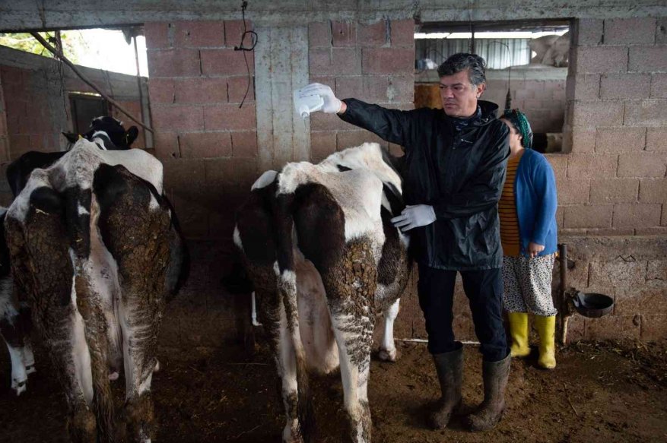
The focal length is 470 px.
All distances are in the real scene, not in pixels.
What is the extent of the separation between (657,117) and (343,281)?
3327mm

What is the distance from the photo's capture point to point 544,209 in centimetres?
330

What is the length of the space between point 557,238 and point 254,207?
2690 millimetres

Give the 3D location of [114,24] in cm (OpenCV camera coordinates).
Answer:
(-178, -160, 386)

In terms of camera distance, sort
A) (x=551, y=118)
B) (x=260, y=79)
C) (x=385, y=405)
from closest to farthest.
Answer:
(x=385, y=405), (x=260, y=79), (x=551, y=118)

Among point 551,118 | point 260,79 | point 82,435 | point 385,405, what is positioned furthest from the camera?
point 551,118

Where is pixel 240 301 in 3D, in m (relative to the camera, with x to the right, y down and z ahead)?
(-0.81, 0.70, 4.15)

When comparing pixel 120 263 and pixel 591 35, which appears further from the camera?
pixel 591 35

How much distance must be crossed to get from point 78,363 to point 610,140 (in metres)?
4.21

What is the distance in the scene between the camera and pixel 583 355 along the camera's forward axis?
395 cm

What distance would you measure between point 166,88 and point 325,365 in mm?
2633

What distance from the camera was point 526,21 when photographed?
13.0 ft

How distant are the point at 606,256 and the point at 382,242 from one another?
2496 mm

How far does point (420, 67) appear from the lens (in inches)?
375

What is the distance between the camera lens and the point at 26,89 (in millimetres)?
6980

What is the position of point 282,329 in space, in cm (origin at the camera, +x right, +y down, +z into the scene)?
(-27, 58, 254)

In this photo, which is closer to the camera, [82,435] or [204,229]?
[82,435]

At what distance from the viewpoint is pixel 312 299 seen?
267cm

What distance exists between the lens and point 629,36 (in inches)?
153

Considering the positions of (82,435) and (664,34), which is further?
(664,34)

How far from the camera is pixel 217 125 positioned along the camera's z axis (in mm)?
3991

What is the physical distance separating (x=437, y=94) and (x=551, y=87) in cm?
447

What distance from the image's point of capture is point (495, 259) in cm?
276
